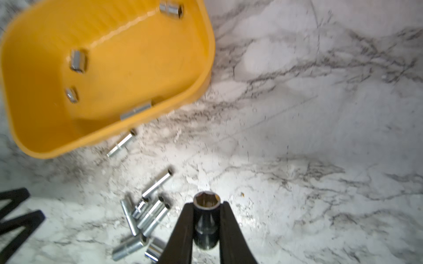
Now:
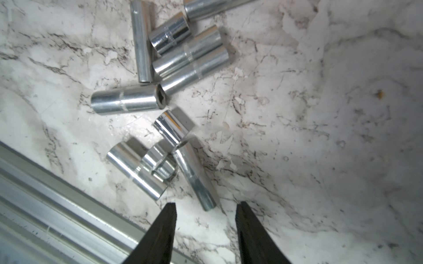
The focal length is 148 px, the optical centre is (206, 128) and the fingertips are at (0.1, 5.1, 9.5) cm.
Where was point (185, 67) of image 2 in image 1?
[151, 220]
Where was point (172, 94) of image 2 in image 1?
[150, 233]
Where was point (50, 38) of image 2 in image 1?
[86, 225]
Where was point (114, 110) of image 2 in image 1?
[123, 256]
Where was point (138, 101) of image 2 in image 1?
[133, 247]
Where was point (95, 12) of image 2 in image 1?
[105, 205]
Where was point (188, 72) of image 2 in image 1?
[153, 222]
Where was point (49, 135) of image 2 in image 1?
out of view
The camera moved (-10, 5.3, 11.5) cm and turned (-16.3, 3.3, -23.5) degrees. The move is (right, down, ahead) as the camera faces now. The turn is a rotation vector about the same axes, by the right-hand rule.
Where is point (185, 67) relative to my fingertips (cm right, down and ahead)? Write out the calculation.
In image 1: (151, 220)
Lens distortion: small, but non-square pixels can throw off triangulation
Depth: about 9.7 cm
Right of the camera: about -1.4 cm
Down from the camera: about -3.7 cm
From the fingertips = (right, down, depth) - fingertips = (-1.4, -3.7, 9.7) - (0.1, 5.1, 9.5) = (-1.5, -8.8, 0.2) cm
Between the fingers? no
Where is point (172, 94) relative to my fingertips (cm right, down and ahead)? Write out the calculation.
In image 1: (150, 233)
Lens distortion: small, but non-square pixels can throw off triangulation
Depth: about 10.3 cm
Right of the camera: about -2.4 cm
Down from the camera: about -2.2 cm
From the fingertips = (right, down, depth) - fingertips = (-2.4, -2.2, 10.3) - (0.1, 5.1, 9.5) = (-2.5, -7.3, 0.8) cm
Between the fingers? no
